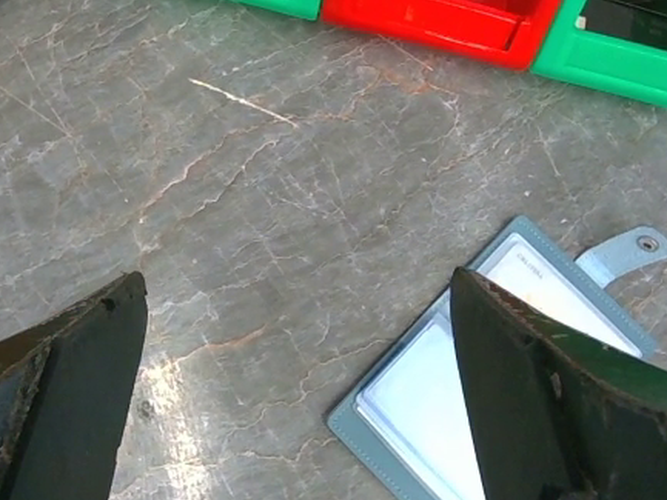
Query: Calculate the distance from the surface at [74, 83] to the surface at [593, 65].
A: 29.1 cm
B: 18.6 cm
Result: A
Query: Report the depth value at the surface at [213, 420].
A: 31.5 cm
B: 14.4 cm
Result: A
Query: i need the depth for the surface at [593, 65]
A: 19.9 cm
B: 32.8 cm
Result: B
